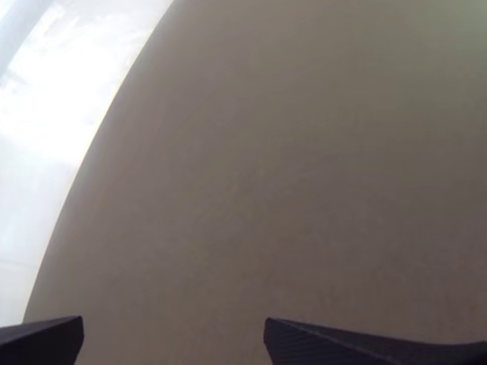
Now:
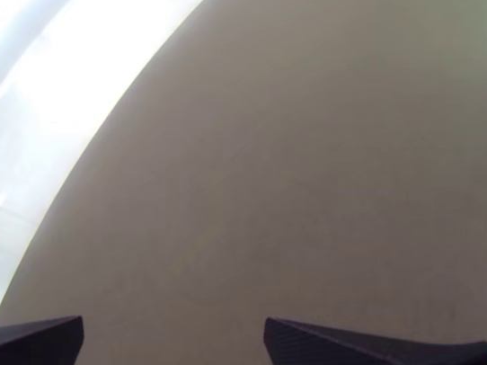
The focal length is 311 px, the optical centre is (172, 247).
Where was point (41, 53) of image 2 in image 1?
[9, 91]
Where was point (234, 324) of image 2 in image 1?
[262, 353]
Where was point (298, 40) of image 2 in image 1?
[275, 39]
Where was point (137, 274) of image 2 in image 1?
[151, 314]
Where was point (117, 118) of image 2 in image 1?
[98, 148]
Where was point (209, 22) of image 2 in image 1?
[178, 33]
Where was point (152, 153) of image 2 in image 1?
[142, 182]
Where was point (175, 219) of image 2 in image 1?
[180, 251]
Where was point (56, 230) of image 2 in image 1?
[55, 276]
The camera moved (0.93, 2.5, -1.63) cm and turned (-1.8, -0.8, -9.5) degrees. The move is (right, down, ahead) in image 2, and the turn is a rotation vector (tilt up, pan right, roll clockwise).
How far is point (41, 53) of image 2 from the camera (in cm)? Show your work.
In image 1: (9, 91)
Lens distortion: too large to triangulate
Estimated depth ~ 43.5 cm
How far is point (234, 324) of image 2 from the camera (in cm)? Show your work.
In image 1: (262, 353)
Lens distortion: too large to triangulate
Estimated depth ~ 25.8 cm
